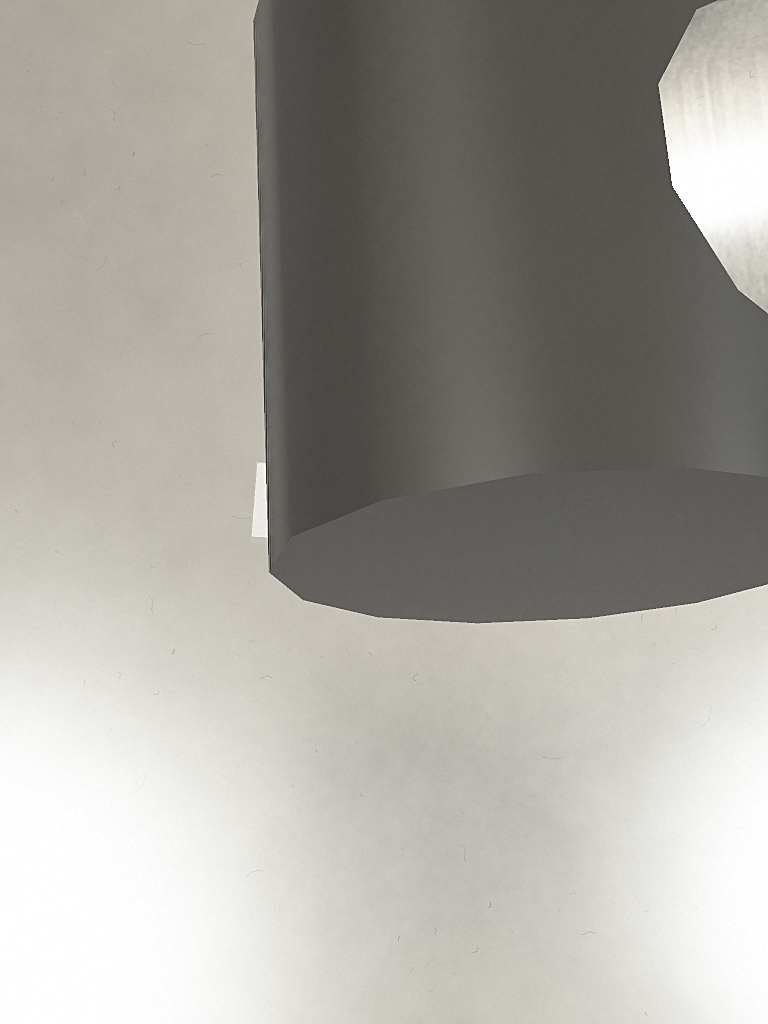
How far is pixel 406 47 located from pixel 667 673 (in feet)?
1.924

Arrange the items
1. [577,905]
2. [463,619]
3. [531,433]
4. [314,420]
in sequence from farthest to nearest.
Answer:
[577,905] > [463,619] > [314,420] > [531,433]

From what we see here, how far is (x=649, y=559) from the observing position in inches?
11.11

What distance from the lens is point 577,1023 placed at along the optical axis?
751 mm

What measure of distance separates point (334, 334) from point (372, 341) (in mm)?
11

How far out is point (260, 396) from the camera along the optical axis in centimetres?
84.4

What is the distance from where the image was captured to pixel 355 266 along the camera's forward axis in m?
0.252

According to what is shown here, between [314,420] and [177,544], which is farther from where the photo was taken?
[177,544]

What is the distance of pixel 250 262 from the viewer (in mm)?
867

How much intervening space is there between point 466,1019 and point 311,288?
571 millimetres

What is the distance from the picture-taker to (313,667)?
80.1 centimetres

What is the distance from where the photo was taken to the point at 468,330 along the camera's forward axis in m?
0.238

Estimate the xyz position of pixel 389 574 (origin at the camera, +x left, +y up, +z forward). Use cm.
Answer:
(-0.1, -1.2, 28.3)

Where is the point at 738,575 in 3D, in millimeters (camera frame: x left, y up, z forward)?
(-69, -12, 298)

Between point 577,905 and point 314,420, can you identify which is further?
point 577,905

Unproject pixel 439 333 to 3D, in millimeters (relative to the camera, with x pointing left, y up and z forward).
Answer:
(-9, 28, 240)

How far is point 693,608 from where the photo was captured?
81.1cm

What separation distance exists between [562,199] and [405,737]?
1.885 feet

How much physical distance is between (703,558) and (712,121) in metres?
0.082

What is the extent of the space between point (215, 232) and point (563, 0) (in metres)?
0.638

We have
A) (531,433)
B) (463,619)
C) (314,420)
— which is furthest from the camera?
(463,619)

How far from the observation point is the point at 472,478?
0.232 meters
